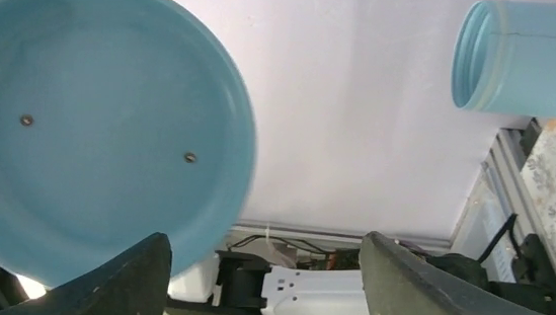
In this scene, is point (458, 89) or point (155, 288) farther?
point (458, 89)

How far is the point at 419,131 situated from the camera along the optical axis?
29.16 inches

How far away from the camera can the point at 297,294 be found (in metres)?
0.524

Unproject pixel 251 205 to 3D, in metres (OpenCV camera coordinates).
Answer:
(-0.055, 0.100, 0.911)

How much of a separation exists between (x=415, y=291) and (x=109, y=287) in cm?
6.5

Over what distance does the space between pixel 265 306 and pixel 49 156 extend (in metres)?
0.412

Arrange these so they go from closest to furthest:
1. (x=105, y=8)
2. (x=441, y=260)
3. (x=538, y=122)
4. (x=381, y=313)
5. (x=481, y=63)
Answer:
(x=381, y=313) → (x=105, y=8) → (x=481, y=63) → (x=441, y=260) → (x=538, y=122)

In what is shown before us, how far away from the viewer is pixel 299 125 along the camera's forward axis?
2.513 ft

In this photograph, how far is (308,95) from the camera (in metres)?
0.726

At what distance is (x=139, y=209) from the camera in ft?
0.567

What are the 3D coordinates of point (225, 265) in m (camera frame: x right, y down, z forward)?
(-0.069, 0.142, 0.565)

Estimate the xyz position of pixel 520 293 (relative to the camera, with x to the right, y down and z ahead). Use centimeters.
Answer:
(27.7, 15.5, 49.5)

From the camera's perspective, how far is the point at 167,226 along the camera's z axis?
0.174m

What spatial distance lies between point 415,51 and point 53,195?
1.942 feet

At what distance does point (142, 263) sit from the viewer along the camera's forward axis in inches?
4.44

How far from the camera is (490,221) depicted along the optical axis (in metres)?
0.707

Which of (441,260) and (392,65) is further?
(392,65)

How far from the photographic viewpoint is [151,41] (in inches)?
6.48

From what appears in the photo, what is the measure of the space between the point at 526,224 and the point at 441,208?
25.4 centimetres

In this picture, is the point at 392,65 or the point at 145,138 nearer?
the point at 145,138

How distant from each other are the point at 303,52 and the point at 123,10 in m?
0.540

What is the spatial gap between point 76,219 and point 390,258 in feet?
0.398

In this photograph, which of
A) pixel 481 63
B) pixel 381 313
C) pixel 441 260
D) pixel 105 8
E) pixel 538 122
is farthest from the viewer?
pixel 538 122
